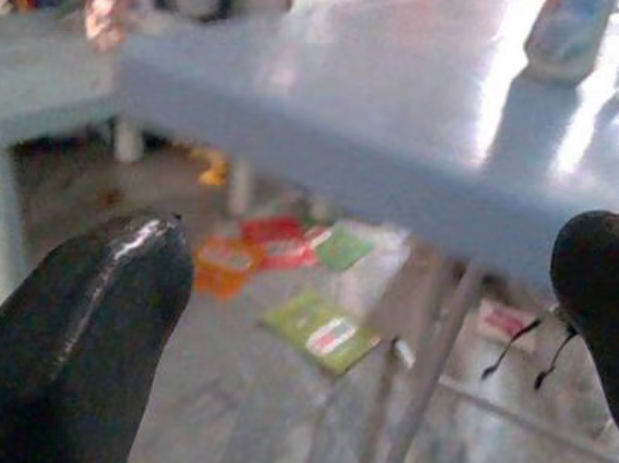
> Does the spot at <342, 364> appear closer to the camera than the spot at <205, 99> in this picture?
no
> Distance between the spot at <342, 364> and the spot at <77, 377> please
(in mm)
1110 millimetres
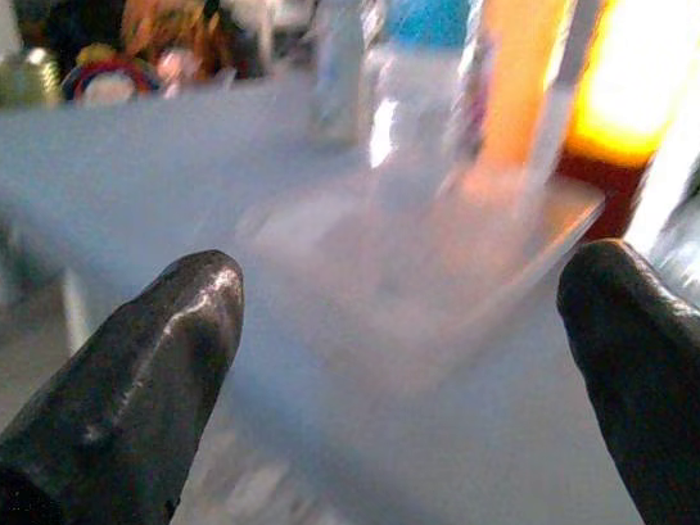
> Does the spot at <355, 493> appear closer to the camera than the spot at <375, 36> in this picture?
yes
> Distance between the spot at <676, 5> and the spot at <680, 399> please
(in mm)
266 millimetres
